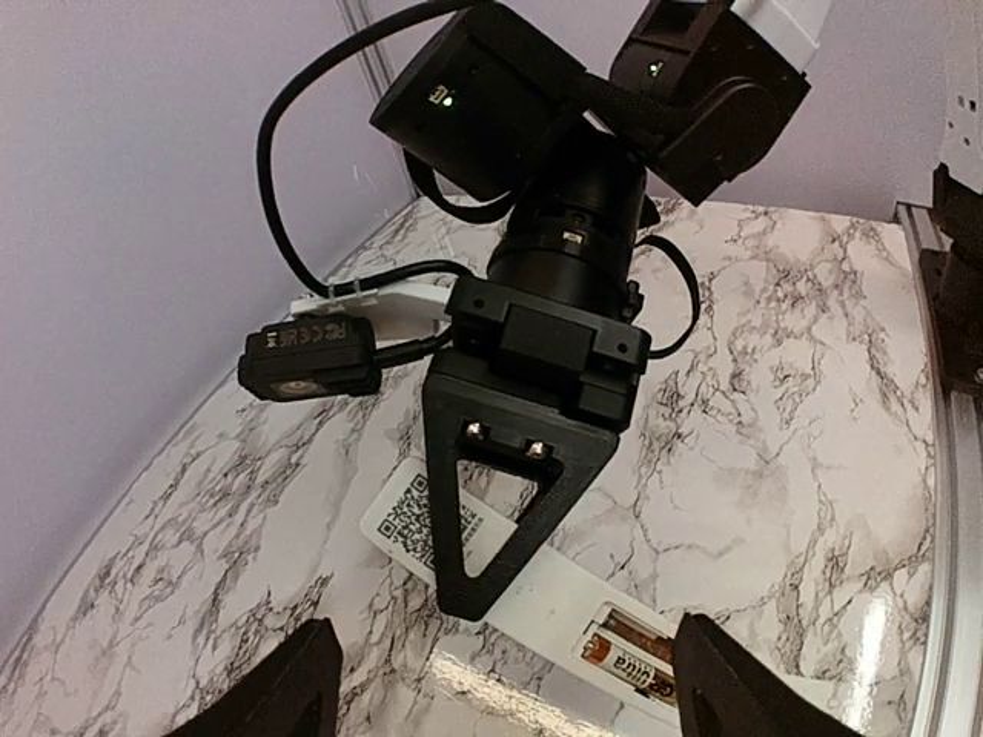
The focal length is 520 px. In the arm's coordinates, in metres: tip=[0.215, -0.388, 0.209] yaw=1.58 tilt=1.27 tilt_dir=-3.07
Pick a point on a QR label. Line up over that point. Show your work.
QR label: at (404, 525)
Where the gripper would land: below the picture
Gap right in the picture ≈ -0.044 m
Gap up in the picture ≈ 0.061 m
Picture right, in the arm's axes = (cos(yaw), sin(yaw)) = (cos(1.58), sin(1.58)) = (-0.009, 1.000)
Picture up, in the arm's axes = (-sin(yaw), cos(yaw)) = (-1.000, -0.009)
Move = gap right · picture right + gap up · picture up = -0.044 · (-0.009, 1.000) + 0.061 · (-1.000, -0.009) = (-0.061, -0.045) m
New position = tip + move = (0.215, -0.388) + (-0.061, -0.045) = (0.154, -0.433) m
Distance to move = √((-0.061)² + (-0.045)²) = 0.076 m
Already lined up (within 0.02 m)? 0.076 ≥ 0.02, so no
